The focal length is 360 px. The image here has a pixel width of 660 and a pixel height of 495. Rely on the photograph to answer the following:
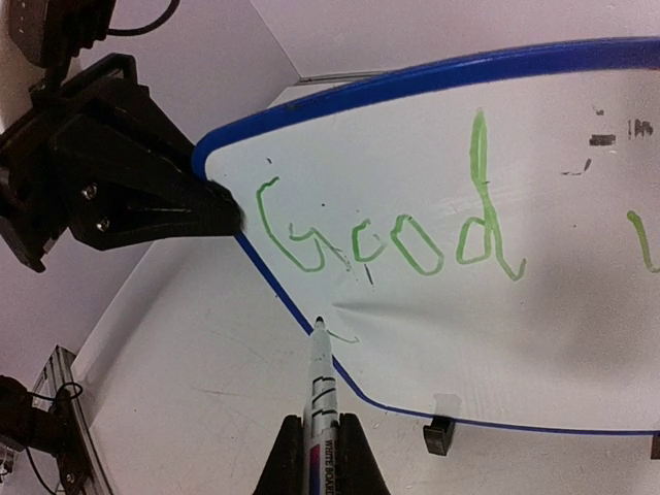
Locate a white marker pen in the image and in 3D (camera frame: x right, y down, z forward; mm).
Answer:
(321, 376), at (0, 41, 110)

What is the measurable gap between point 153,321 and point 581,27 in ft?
2.251

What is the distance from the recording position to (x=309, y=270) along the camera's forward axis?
0.468ft

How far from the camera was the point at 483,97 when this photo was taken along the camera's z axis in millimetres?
68

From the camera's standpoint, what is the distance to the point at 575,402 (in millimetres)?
134

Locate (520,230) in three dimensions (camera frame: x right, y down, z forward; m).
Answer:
(0.054, -0.005, 0.087)

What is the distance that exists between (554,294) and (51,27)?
0.597ft

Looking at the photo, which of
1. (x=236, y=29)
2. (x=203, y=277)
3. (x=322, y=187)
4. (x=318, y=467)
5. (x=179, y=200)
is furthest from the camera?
(x=236, y=29)

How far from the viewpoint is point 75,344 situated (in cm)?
54.4

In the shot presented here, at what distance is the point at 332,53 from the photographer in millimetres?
604

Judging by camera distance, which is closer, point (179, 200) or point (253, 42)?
point (179, 200)

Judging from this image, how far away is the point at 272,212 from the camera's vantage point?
12.6 cm

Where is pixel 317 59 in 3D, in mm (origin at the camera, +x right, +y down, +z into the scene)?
(-11, -376, 640)

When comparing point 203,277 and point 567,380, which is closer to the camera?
point 567,380

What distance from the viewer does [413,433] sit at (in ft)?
0.744

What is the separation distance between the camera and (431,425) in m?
0.208

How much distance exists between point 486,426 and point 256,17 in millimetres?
764

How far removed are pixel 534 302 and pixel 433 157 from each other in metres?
0.061
